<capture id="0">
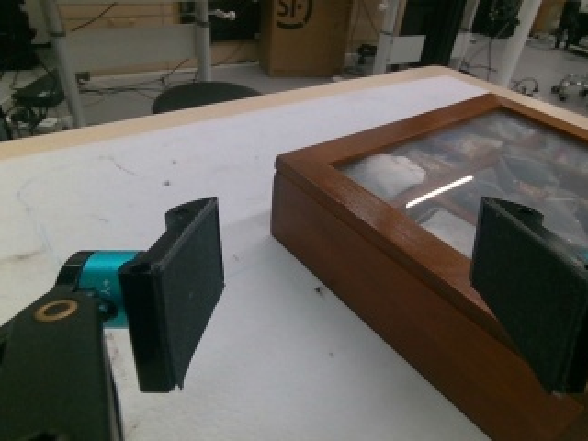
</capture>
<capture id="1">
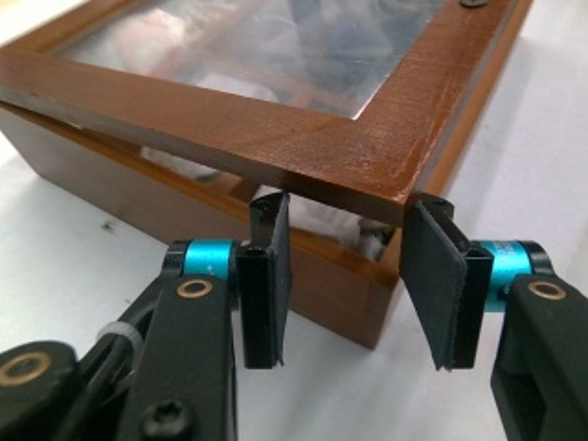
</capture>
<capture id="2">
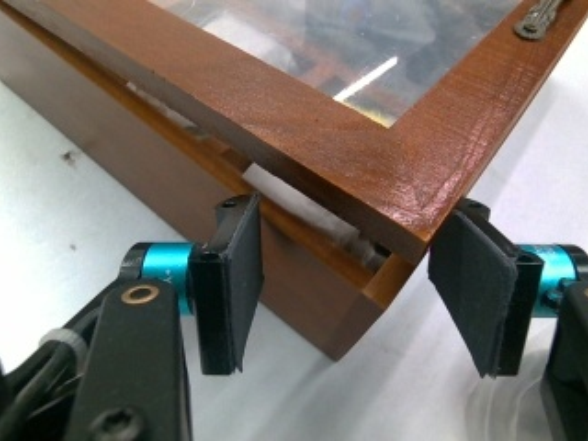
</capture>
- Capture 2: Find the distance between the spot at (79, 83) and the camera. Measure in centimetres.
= 13.1
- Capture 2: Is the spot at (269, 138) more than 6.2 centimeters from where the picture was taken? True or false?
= true
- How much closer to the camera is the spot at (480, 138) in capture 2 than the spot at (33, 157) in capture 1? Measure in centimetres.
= 10.6
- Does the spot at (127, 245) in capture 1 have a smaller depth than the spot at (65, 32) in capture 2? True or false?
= false
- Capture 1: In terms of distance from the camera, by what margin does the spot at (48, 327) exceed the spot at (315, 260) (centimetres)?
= 4.9
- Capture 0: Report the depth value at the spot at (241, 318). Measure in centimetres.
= 21.8
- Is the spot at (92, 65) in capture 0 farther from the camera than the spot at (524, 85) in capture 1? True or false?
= true
